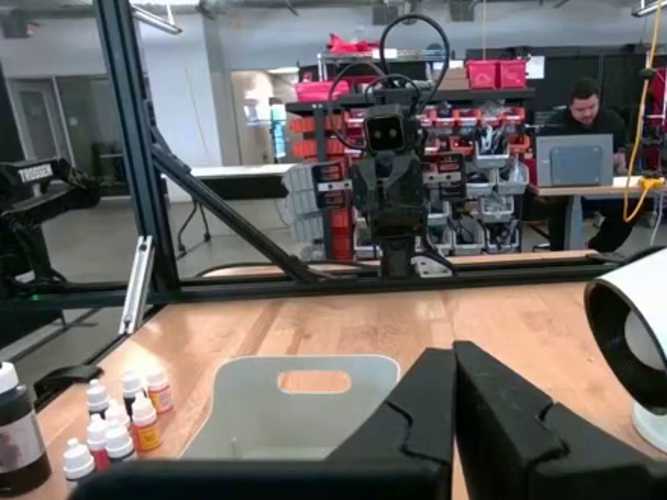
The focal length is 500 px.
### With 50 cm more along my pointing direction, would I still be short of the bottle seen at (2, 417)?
no

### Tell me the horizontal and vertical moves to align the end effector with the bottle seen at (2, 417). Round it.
29 cm left, 16 cm down

